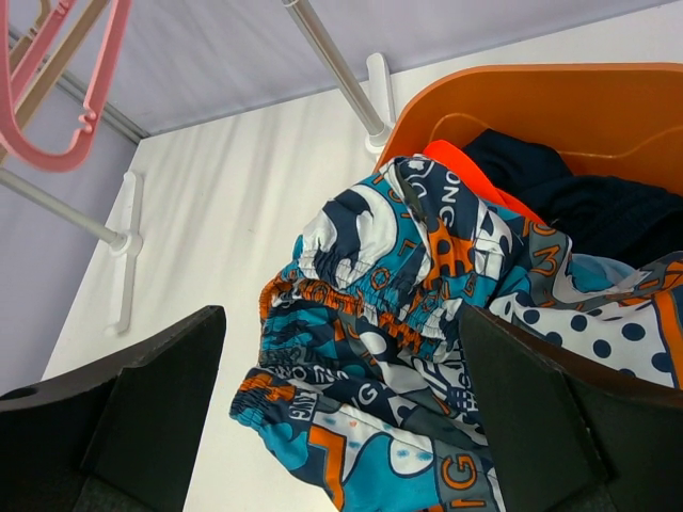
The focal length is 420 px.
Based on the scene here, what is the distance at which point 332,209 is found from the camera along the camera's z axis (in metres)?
0.333

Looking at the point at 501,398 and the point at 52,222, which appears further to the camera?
the point at 52,222

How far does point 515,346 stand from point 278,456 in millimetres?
225

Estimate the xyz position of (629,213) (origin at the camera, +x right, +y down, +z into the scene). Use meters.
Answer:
(0.237, -0.039, 0.346)

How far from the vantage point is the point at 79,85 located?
2.812 feet

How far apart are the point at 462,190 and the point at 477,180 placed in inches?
2.65

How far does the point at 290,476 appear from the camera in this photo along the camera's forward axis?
19.02 inches

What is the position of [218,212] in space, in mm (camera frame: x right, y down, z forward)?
(-225, -84, 737)

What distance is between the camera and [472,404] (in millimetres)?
287

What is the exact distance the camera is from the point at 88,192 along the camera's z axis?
88.8 centimetres

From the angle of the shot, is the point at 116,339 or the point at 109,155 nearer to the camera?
the point at 116,339

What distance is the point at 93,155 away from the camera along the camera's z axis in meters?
0.901

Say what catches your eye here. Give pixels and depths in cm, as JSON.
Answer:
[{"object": "printed shorts", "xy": [427, 320], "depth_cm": 32.0}]

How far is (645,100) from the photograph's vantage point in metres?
0.342

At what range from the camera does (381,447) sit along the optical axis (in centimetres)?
26.1

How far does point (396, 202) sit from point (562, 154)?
8.87 inches

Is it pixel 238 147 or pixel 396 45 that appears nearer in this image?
pixel 396 45

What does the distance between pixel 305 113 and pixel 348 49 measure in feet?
0.424
